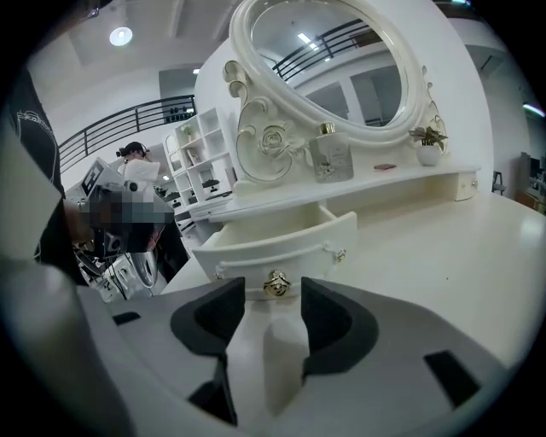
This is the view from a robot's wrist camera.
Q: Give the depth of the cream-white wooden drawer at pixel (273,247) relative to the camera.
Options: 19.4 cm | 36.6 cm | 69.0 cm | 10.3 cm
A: 10.3 cm
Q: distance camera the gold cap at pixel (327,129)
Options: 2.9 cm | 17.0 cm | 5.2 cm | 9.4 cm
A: 17.0 cm
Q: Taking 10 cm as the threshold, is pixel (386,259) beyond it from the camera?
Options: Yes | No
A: Yes
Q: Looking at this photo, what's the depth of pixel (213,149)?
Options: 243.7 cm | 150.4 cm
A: 150.4 cm
